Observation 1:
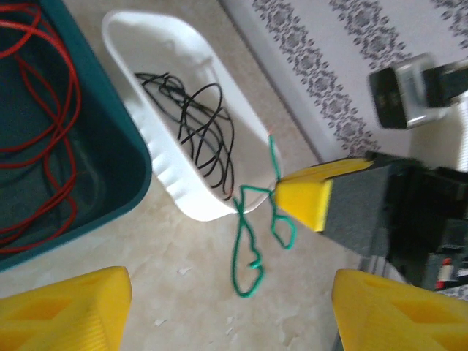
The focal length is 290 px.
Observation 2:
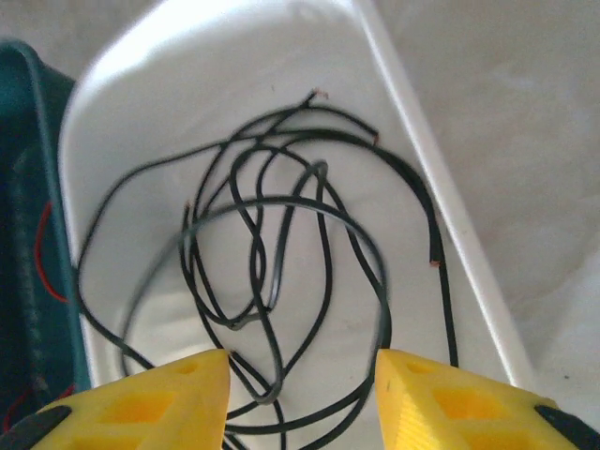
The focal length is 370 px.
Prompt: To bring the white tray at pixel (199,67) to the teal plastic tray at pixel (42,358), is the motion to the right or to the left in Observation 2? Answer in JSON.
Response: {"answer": "left"}

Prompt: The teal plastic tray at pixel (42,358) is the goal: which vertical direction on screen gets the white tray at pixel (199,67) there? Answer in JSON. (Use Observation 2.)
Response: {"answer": "down"}

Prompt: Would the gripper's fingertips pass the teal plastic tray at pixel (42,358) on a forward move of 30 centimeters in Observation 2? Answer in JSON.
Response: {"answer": true}

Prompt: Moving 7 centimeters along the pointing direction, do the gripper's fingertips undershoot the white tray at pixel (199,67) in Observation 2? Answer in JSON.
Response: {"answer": true}

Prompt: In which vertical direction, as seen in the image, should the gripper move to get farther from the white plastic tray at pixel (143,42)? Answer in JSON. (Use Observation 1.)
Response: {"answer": "down"}

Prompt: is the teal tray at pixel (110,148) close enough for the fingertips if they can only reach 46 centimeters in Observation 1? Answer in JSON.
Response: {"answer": true}

